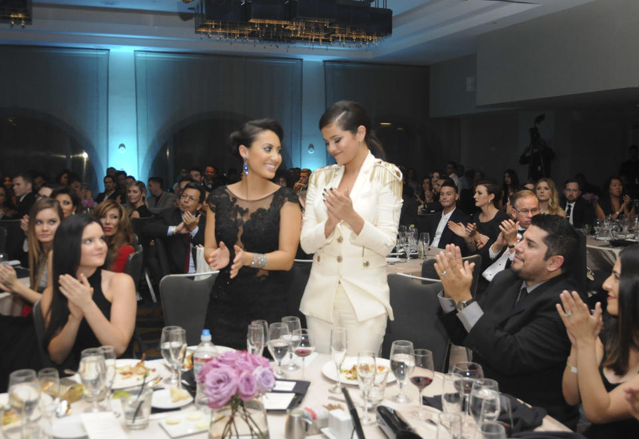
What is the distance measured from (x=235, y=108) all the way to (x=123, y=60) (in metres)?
2.51

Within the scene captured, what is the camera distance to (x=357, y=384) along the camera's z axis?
2045 millimetres

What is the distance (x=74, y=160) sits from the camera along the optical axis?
12188 mm

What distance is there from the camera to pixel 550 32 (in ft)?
30.4

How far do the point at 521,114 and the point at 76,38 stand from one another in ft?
30.7

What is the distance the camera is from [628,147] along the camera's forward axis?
554 inches

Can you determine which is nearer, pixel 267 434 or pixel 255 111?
pixel 267 434

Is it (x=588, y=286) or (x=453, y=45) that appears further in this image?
(x=453, y=45)

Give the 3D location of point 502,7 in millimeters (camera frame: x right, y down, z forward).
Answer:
(2917, -3380, 9273)

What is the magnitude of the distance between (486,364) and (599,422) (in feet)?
1.89

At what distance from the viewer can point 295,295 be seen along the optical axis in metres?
3.70

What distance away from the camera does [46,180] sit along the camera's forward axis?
10.8 meters

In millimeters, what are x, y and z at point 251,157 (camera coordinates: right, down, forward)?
(-325, -298, 2795)

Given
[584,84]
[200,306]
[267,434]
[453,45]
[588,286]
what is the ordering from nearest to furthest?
[267,434] < [200,306] < [588,286] < [584,84] < [453,45]

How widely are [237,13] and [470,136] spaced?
26.3 ft

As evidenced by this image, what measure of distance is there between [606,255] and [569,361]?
12.9 feet

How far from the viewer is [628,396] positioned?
1.85m

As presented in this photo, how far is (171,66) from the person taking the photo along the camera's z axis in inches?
488

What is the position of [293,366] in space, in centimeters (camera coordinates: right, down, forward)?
(-10, 53, 211)

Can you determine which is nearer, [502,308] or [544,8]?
[502,308]

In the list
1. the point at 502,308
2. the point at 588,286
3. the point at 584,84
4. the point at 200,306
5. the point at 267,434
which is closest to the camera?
the point at 267,434

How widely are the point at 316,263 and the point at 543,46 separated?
27.0 ft

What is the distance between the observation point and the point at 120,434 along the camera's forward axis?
1.65 meters
